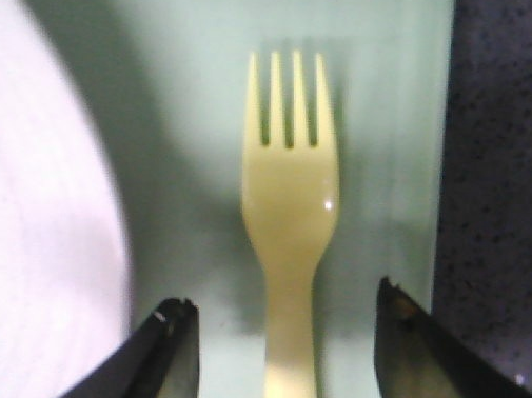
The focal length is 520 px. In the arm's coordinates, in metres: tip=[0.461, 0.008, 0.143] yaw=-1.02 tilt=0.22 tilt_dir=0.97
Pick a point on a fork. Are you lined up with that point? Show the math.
Fork: pixel (289, 267)
Going straight down, the gripper lands at: (294, 294)
Offset right in the image ≈ -0.002 m
Offset up in the image ≈ 0.007 m
Image right, in the arm's axes = (cos(yaw), sin(yaw)) = (cos(-1.02), sin(-1.02)) = (0.523, -0.852)
Image up, in the arm's axes = (-sin(yaw), cos(yaw)) = (0.852, 0.523)
Move = offset right × image right + offset up × image up = -0.002 × (0.523, -0.852) + 0.007 × (0.852, 0.523) = (0.005, 0.005) m
Target = tip + move = (0.461, 0.008) + (0.005, 0.005) = (0.466, 0.013) m
Distance to move = √(0.005² + 0.005²) = 0.007 m
Lined up (within 0.02 m)? 0.007 < 0.02, so yes
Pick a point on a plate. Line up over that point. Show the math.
Plate: pixel (14, 225)
Going straight down, the gripper lands at: (294, 294)
Offset right in the image ≈ -0.079 m
Offset up in the image ≈ 0.019 m
Image right, in the arm's axes = (cos(yaw), sin(yaw)) = (cos(-1.02), sin(-1.02)) = (0.523, -0.852)
Image up, in the arm's axes = (-sin(yaw), cos(yaw)) = (0.852, 0.523)
Move = offset right × image right + offset up × image up = -0.079 × (0.523, -0.852) + 0.019 × (0.852, 0.523) = (-0.025, 0.077) m
Target = tip + move = (0.461, 0.008) + (-0.025, 0.077) = (0.436, 0.085) m
Distance to move = √((-0.025)² + 0.077²) = 0.081 m
Lined up before the move (within 0.02 m)? 0.081 ≥ 0.02, so no
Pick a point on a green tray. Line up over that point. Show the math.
Green tray: pixel (382, 110)
Going straight down, the gripper lands at: (294, 294)
Offset right in the image ≈ 0.023 m
Offset up in the image ≈ 0.049 m
Image right, in the arm's axes = (cos(yaw), sin(yaw)) = (cos(-1.02), sin(-1.02)) = (0.523, -0.852)
Image up, in the arm's axes = (-sin(yaw), cos(yaw)) = (0.852, 0.523)
Move = offset right × image right + offset up × image up = 0.023 × (0.523, -0.852) + 0.049 × (0.852, 0.523) = (0.054, 0.006) m
Target = tip + move = (0.461, 0.008) + (0.054, 0.006) = (0.515, 0.014) m
Distance to move = √(0.054² + 0.006²) = 0.054 m
Lined up before the move (within 0.02 m)? 0.054 ≥ 0.02, so no
